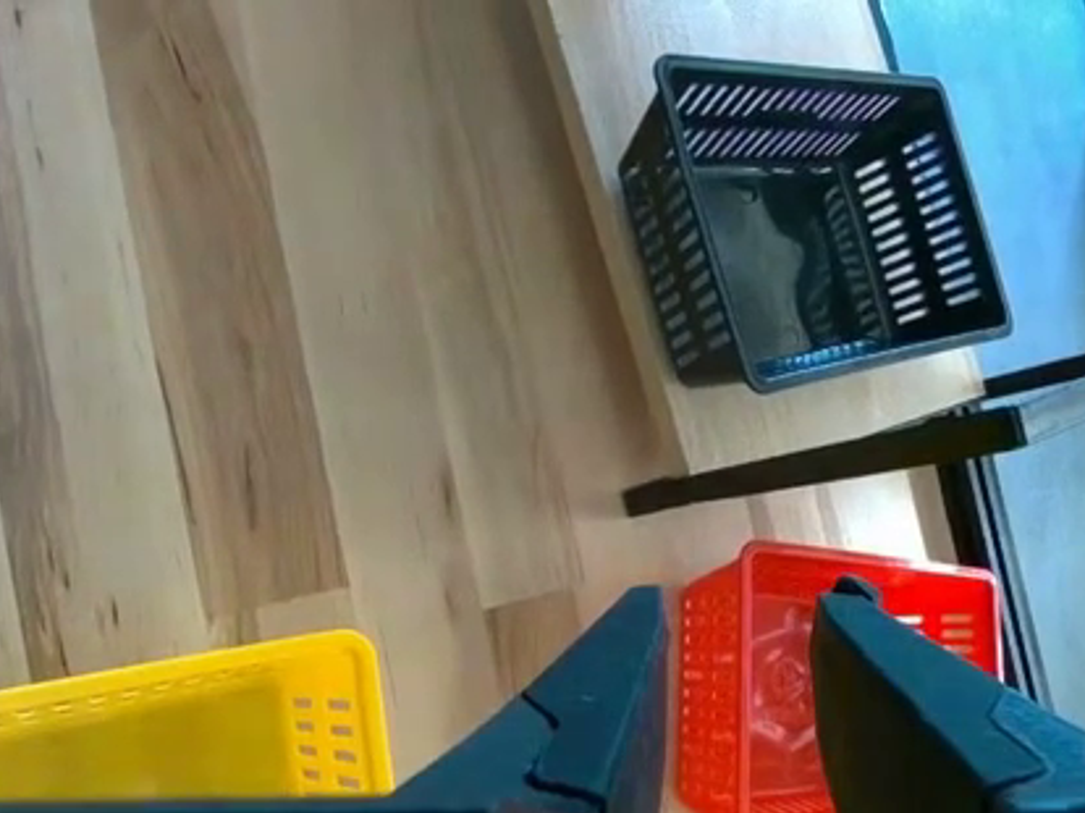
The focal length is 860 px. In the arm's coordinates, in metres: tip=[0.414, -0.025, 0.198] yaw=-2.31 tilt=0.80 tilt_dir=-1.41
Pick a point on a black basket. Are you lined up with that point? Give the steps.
Black basket: at (818, 224)
Where the gripper would land if lowered vertically: (351, 655)
Error right in the picture: about 0.183 m
Error up in the picture: about 0.198 m
Picture right, in the arm's axes = (cos(yaw), sin(yaw)) = (cos(-2.31), sin(-2.31)) = (-0.674, -0.739)
Picture up, in the arm's axes = (-sin(yaw), cos(yaw)) = (0.739, -0.674)
Move = error right * picture right + error up * picture up = 0.183 * (-0.674, -0.739) + 0.198 * (0.739, -0.674) = (0.023, -0.269) m
New position = tip + move = (0.414, -0.025) + (0.023, -0.269) = (0.437, -0.294) m
Distance to move = sqrt(0.023^2 + (-0.269)^2) = 0.270 m
Lined up (within 0.02 m)? 0.270 >= 0.02, so no
